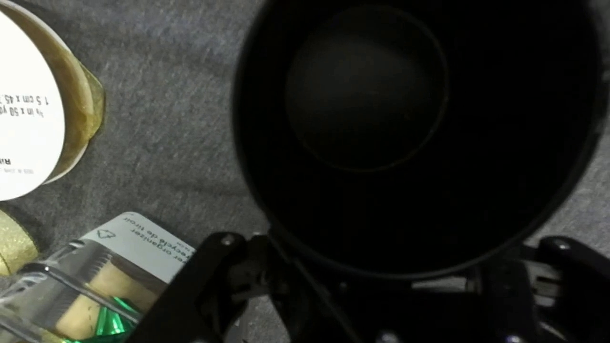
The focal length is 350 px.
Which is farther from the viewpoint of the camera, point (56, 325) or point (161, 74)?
point (161, 74)

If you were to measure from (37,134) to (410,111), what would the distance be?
7.38 inches

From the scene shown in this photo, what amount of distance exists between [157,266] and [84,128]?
0.08 meters

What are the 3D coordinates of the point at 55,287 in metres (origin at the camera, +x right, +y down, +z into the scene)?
(-0.095, 0.043, 0.133)

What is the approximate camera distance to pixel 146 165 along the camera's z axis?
197mm

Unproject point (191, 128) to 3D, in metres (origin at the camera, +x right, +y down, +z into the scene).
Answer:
(-0.062, -0.024, 0.190)

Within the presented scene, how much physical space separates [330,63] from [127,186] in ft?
0.44

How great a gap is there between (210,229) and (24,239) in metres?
0.11

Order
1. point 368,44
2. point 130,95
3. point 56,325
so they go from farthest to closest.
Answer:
point 130,95 > point 368,44 > point 56,325

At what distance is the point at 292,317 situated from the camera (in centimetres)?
9.7

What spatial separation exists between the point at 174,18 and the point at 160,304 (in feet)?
0.47

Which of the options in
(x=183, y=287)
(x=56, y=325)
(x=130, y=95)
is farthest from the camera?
(x=130, y=95)

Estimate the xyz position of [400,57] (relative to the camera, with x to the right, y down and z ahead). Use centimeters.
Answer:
(4.4, -5.5, 16.5)

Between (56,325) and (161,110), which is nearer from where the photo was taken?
(56,325)

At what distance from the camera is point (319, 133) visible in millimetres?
177

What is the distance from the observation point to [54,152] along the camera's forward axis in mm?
180

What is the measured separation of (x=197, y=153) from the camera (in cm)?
19.4

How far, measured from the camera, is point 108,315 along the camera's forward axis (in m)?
0.14

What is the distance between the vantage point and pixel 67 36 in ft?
0.58

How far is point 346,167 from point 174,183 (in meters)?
0.10

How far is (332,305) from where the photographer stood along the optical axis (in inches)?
3.18

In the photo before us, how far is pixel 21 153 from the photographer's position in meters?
0.18

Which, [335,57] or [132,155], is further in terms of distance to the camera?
[132,155]
